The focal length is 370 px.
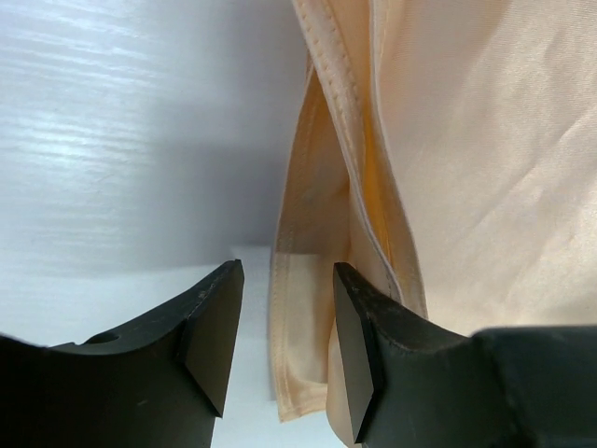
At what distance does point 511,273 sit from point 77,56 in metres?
0.21

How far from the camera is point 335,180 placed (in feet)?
0.47

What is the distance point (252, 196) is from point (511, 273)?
0.14 metres

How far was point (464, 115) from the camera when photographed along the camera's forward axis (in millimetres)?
142

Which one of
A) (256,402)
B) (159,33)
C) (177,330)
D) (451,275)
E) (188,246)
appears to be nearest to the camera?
(177,330)

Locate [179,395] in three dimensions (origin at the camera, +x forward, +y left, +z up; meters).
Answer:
(0.076, 0.026, -0.035)

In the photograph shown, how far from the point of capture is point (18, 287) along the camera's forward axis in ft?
0.45

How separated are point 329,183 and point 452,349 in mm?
108

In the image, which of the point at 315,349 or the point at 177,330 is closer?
the point at 177,330

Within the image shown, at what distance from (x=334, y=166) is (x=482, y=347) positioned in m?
0.11

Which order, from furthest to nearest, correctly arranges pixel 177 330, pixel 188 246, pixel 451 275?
pixel 451 275 → pixel 188 246 → pixel 177 330

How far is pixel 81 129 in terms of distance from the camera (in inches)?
4.61

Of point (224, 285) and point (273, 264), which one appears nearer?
point (224, 285)

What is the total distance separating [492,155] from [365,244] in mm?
66

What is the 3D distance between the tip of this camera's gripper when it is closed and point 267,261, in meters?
0.01

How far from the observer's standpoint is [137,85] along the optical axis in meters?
0.11

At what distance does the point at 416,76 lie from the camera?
0.429 feet

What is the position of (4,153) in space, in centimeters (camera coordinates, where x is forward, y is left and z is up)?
(11.6, 9.5, 2.4)

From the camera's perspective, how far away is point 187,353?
3.16 inches

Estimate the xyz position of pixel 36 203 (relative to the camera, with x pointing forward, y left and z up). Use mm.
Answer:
(126, 92, 9)

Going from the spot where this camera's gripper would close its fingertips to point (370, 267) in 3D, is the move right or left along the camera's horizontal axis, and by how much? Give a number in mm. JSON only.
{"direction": "right", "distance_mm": 33}

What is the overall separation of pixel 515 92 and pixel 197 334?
0.474 feet

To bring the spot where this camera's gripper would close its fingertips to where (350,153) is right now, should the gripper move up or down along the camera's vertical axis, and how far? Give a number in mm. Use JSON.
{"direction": "up", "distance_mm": 43}

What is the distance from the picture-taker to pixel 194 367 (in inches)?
3.39

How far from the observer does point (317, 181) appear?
0.468 feet

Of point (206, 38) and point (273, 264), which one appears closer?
point (206, 38)

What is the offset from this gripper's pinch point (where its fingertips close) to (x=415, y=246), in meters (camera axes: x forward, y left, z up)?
(0.020, -0.059, 0.008)
